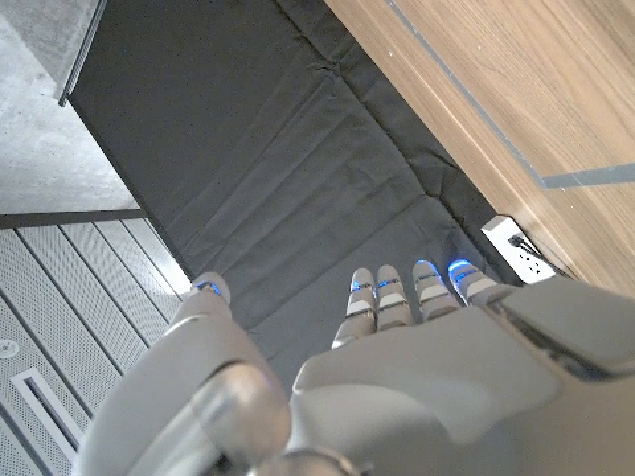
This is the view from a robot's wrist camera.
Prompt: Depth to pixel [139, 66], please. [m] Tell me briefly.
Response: The z-distance from the camera to pixel [139, 66] is 1.032m.

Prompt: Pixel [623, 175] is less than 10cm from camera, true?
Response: no

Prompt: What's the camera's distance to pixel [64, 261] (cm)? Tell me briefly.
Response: Seen from the camera, pixel [64, 261] lies at a depth of 148.2cm.

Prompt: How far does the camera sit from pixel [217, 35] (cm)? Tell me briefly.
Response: In camera coordinates, pixel [217, 35] has a depth of 91.2cm.

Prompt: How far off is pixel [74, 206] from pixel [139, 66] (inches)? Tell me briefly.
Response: The distance separating pixel [139, 66] and pixel [74, 206] is roughly 43.5in.

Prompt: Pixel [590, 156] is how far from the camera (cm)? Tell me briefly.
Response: From the viewpoint of this photo, pixel [590, 156] is 29.2cm away.

